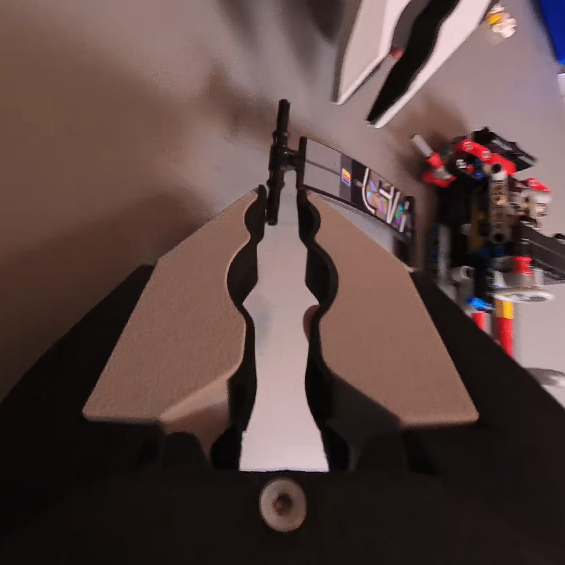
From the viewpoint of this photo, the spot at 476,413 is 6.8 cm away.
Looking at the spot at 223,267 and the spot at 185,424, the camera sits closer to the spot at 185,424.
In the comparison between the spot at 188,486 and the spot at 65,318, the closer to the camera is the spot at 188,486.
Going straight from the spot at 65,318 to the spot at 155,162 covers 6.6 cm.
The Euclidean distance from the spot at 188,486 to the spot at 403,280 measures 6.1 cm.
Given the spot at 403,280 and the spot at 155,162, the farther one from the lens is the spot at 155,162.
